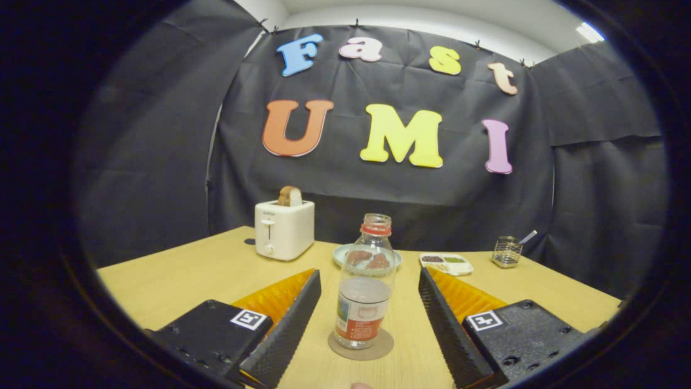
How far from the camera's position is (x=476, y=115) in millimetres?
761

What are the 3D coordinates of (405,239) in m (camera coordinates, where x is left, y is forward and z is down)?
(-0.236, 0.765, 0.208)

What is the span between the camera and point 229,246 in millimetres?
539

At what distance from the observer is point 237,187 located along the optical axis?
851mm

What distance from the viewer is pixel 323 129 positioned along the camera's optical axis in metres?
0.82

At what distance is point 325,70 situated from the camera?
33.09 inches

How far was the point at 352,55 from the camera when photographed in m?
0.83

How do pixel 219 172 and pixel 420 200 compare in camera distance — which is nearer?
pixel 420 200

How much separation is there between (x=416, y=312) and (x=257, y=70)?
1342mm

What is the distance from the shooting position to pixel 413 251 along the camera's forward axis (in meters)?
0.66

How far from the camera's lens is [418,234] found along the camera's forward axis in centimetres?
76.2

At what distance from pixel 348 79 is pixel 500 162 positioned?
854 millimetres

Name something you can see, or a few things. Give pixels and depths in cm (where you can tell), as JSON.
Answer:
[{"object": "coaster", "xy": [382, 348]}, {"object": "bottle", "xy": [365, 285], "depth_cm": 17.9}]

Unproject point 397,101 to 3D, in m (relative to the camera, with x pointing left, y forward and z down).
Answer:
(-0.220, 0.805, -0.482)

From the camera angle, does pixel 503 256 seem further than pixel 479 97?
No

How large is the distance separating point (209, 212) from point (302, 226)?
64.3 centimetres

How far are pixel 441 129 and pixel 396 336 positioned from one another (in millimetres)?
867
